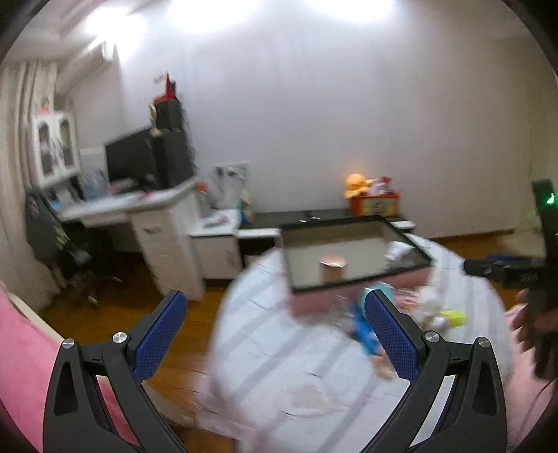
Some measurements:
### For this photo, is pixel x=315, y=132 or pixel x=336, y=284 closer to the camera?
pixel x=336, y=284

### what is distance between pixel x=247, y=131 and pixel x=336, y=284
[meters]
1.35

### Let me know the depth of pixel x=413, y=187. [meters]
1.46

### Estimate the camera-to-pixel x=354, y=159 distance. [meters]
1.42

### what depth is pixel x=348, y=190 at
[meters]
1.40

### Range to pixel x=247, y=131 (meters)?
1.38

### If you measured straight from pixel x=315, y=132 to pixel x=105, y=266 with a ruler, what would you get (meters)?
2.04

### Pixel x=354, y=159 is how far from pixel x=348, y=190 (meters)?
0.25

